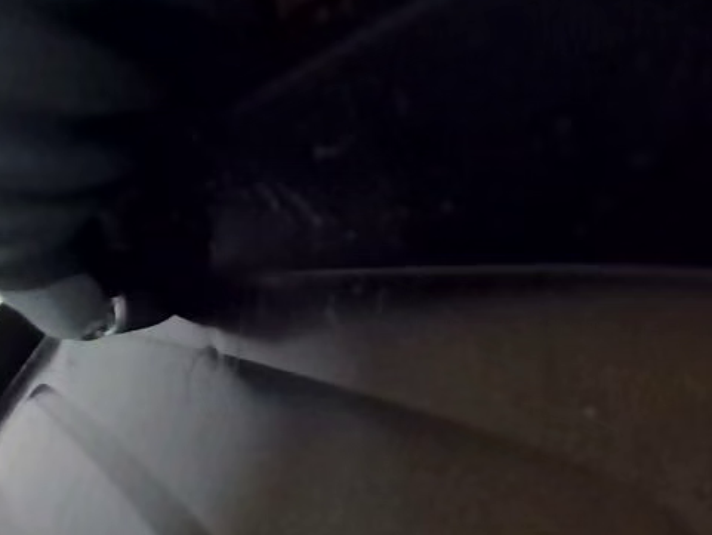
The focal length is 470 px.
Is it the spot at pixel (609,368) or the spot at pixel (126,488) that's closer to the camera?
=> the spot at pixel (609,368)
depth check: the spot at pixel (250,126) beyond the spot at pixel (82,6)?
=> yes
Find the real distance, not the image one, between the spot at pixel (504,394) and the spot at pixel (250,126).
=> ~7.5 cm
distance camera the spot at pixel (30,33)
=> ~7.7 cm
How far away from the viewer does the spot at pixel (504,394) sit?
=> ~8.5 cm
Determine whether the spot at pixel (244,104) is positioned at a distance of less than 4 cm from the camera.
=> no
